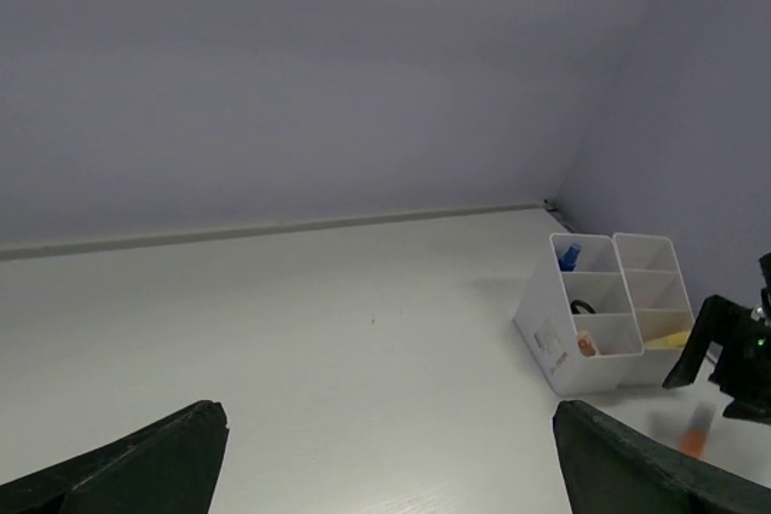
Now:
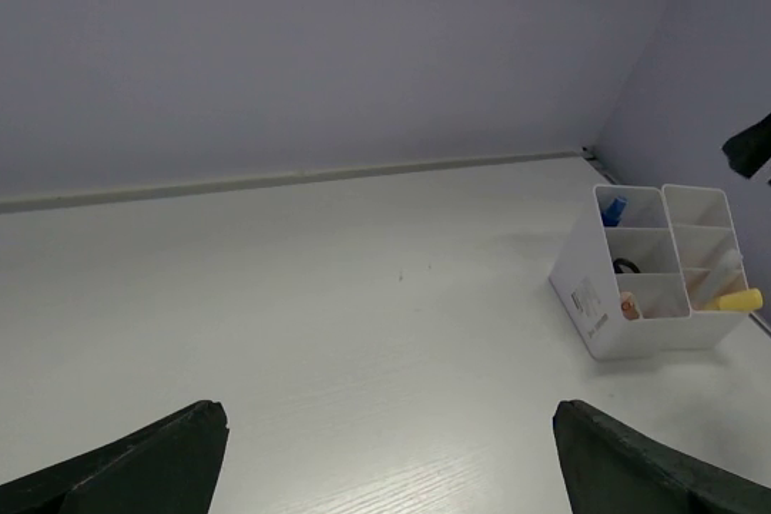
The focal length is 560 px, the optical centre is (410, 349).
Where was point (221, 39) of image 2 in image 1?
[205, 102]
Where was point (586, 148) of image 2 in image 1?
[547, 201]
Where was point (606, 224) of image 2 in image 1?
[563, 269]
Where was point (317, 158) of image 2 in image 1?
[293, 210]
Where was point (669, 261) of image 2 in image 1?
[621, 302]
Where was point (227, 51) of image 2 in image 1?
[210, 114]
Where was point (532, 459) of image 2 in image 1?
[498, 488]
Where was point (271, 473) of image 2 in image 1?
[249, 504]
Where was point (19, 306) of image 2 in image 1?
[5, 348]
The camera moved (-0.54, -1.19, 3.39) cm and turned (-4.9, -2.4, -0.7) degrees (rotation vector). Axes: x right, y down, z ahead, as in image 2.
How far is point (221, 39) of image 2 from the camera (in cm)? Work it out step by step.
Same point in image 1: (205, 102)
Lens distortion: small
With the camera's turn undone = (205, 102) rotated by (4.9, 2.4, 0.7) degrees = (226, 44)
Disparity in x = 226 - 221 = 5 px, too small to triangulate
Estimated depth ~ 58.1 cm
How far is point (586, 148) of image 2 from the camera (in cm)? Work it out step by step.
Same point in image 1: (547, 201)
Lens distortion: small
With the camera's turn undone = (547, 201) rotated by (4.9, 2.4, 0.7) degrees = (578, 148)
Disparity in x = 578 - 586 = -8 px, too small to triangulate
Estimated depth ~ 100.2 cm
